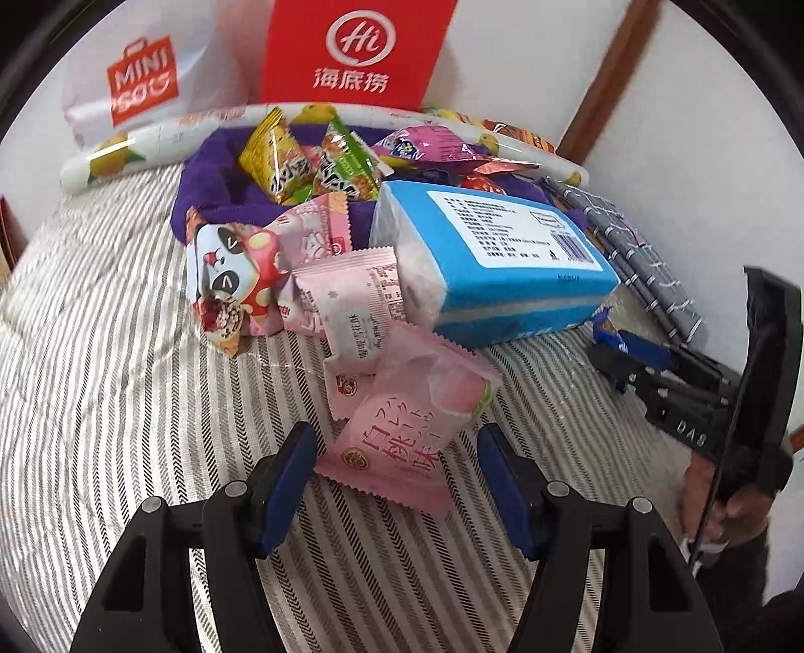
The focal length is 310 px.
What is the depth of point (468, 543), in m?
0.11
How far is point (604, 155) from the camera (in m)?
0.50
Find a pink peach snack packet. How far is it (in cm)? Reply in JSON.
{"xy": [431, 386], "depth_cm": 11.2}
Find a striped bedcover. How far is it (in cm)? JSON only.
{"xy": [339, 576], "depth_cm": 9.2}
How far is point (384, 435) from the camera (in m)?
0.11
